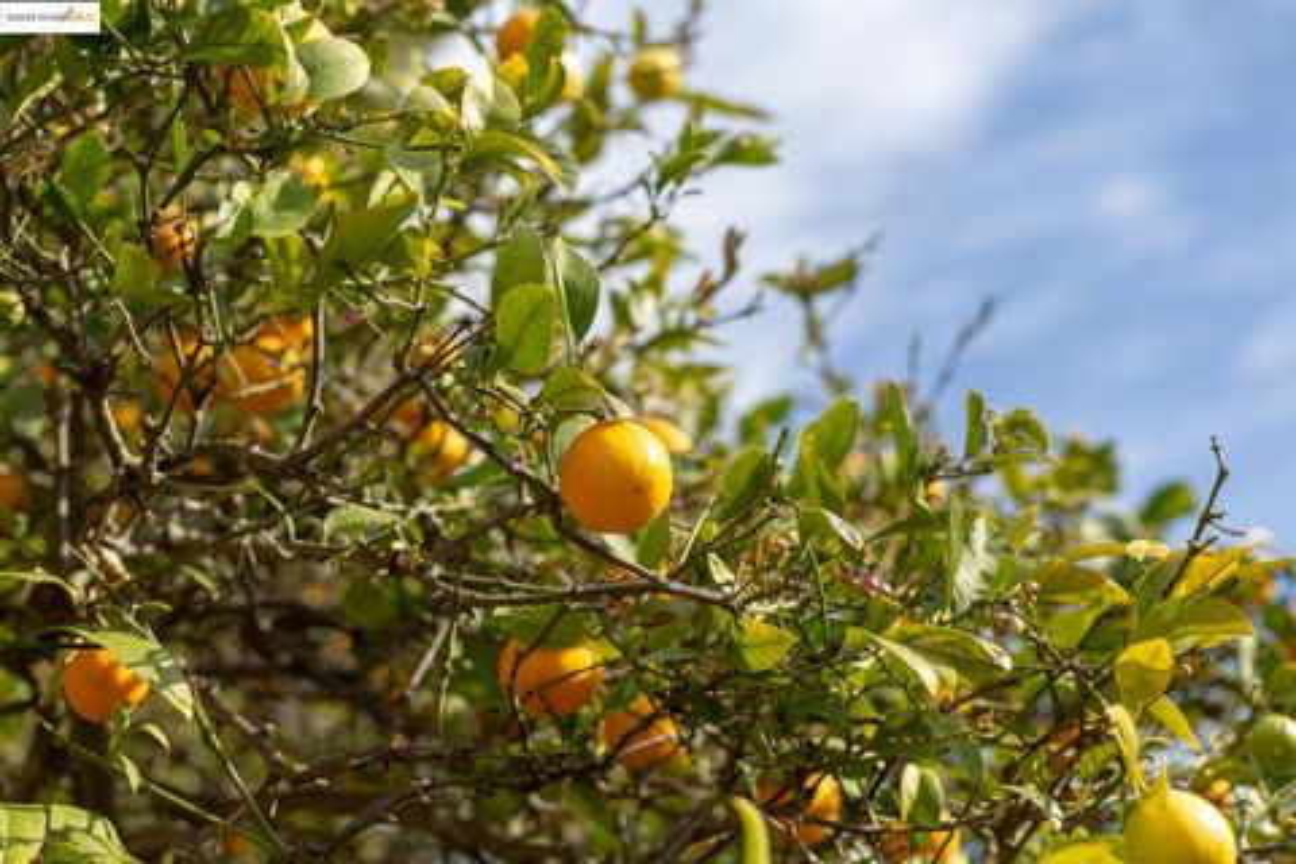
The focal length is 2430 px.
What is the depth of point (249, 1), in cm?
139.4
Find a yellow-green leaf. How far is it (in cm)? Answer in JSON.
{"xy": [1127, 743], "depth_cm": 132.2}
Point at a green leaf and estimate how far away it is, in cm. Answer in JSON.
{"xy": [954, 649], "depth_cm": 144.5}
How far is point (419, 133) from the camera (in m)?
1.494
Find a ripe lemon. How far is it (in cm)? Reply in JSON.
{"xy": [616, 476], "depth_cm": 139.6}
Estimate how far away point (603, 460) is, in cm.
139.8
